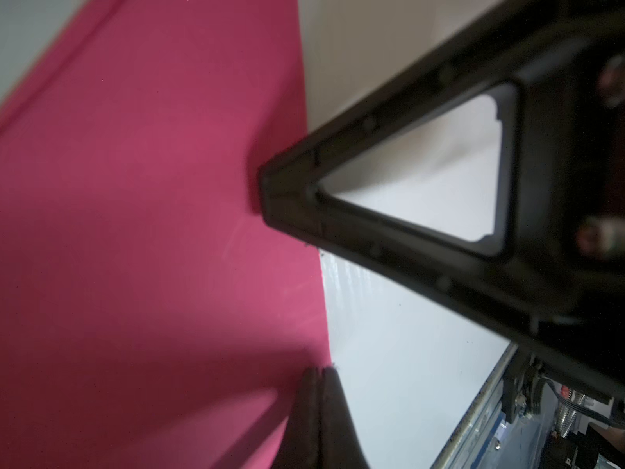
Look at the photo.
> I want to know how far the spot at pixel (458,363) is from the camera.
7.3 inches.
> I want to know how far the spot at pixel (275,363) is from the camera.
3.6 inches.
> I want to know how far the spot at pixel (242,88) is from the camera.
2.6 inches.
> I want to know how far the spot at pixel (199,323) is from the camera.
3.0 inches.
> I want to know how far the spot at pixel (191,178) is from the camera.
2.5 inches.
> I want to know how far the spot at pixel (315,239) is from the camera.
2.8 inches.
